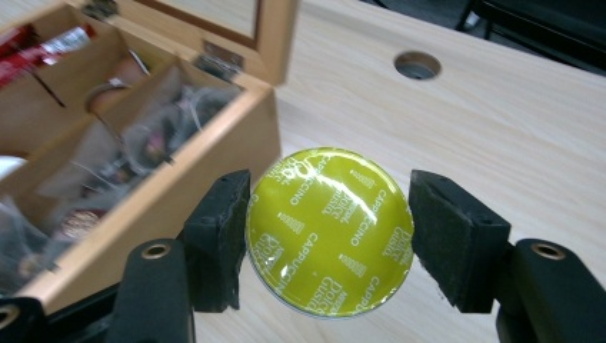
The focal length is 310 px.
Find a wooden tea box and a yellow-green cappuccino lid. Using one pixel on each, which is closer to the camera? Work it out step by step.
Wooden tea box: pixel (196, 53), depth ≈ 22.4 cm
Yellow-green cappuccino lid: pixel (329, 219), depth ≈ 8.3 cm
Comparison: 8.3 < 22.4
Answer: yellow-green cappuccino lid
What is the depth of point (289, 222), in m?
0.083
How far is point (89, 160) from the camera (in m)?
0.188
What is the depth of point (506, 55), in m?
0.338
